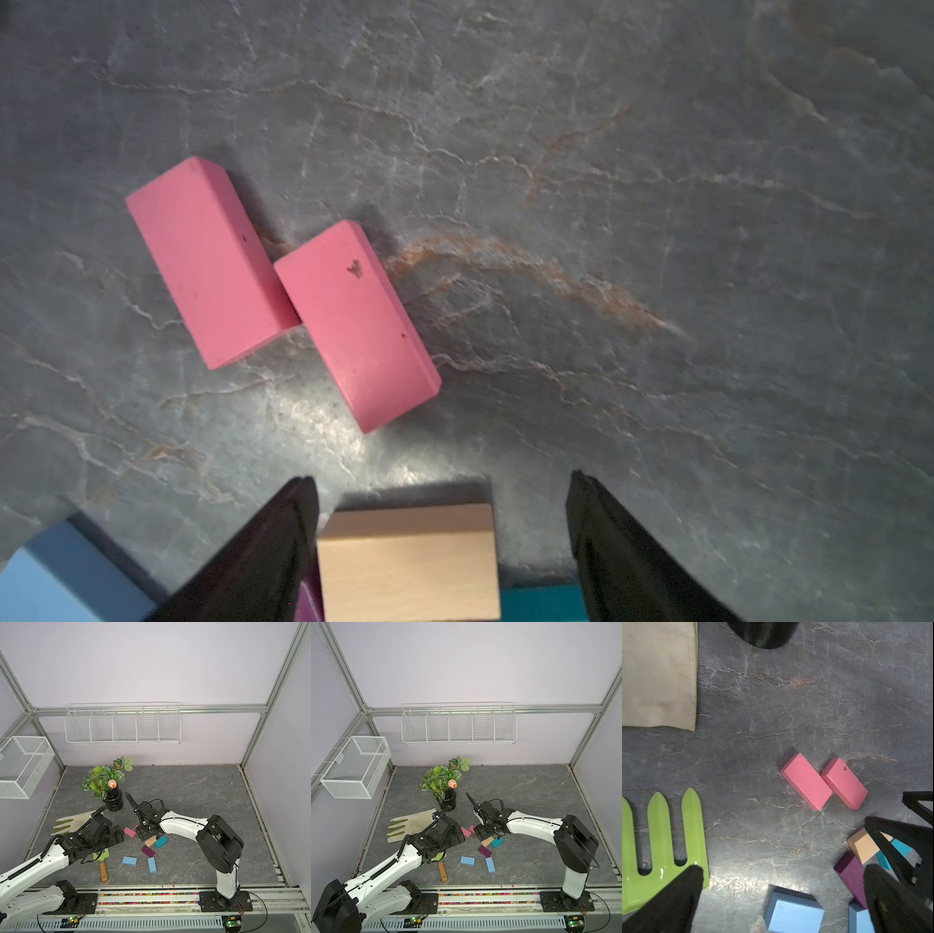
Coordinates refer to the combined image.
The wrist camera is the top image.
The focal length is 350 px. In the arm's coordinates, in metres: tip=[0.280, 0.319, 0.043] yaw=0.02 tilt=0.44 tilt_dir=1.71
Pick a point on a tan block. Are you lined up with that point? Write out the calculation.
Tan block: pixel (406, 565)
Spot straight below the gripper: (444, 451)
Gap right in the picture ≈ -0.012 m
Gap up in the picture ≈ -0.031 m
Picture right, in the arm's axes = (cos(yaw), sin(yaw)) = (cos(0.02), sin(0.02)) = (1.000, 0.020)
Picture up, in the arm's axes = (-sin(yaw), cos(yaw)) = (-0.020, 1.000)
Move = gap right × picture right + gap up × picture up = -0.012 × (1.000, 0.020) + (-0.031) × (-0.020, 1.000) = (-0.011, -0.031) m
New position = tip + move = (0.280, 0.319) + (-0.011, -0.031) = (0.269, 0.288) m
Length of the move = √((-0.011)² + (-0.031)²) = 0.033 m
Lined up (within 0.02 m)? 0.033 ≥ 0.02, so no
